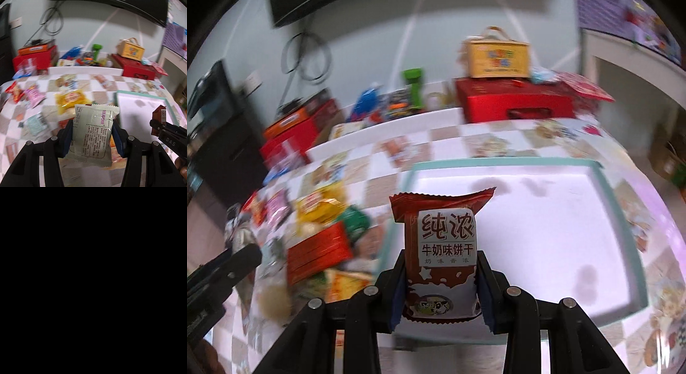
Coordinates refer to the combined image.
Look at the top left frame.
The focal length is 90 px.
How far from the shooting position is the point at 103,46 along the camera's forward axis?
66.0 centimetres

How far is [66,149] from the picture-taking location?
2.80 inches

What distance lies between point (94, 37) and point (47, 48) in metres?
0.37

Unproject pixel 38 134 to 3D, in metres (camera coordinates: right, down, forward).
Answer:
(-0.141, 0.102, 0.176)

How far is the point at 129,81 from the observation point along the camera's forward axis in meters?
0.45

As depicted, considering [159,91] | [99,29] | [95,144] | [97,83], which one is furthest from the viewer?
[99,29]

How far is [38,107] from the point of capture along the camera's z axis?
259mm

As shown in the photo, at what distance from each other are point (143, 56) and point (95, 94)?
75.9cm

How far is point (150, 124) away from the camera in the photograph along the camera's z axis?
6.73 inches

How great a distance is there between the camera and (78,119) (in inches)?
4.26

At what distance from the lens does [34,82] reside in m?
0.33

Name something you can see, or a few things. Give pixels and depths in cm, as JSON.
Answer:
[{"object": "red bag", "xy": [16, 92], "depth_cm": 24.3}, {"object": "yellow crinkled bag", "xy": [72, 100], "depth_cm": 25.5}, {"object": "pink bag", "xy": [34, 96], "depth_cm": 25.1}, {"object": "checked beige-and-white tablecloth", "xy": [103, 89], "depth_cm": 37.3}]

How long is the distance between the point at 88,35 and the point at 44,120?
2.139 ft

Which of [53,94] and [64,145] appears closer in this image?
[64,145]

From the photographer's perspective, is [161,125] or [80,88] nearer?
[161,125]

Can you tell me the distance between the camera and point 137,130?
0.24 meters

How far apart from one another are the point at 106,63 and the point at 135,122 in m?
0.40

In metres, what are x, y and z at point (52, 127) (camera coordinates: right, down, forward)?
(-0.117, 0.095, 0.220)
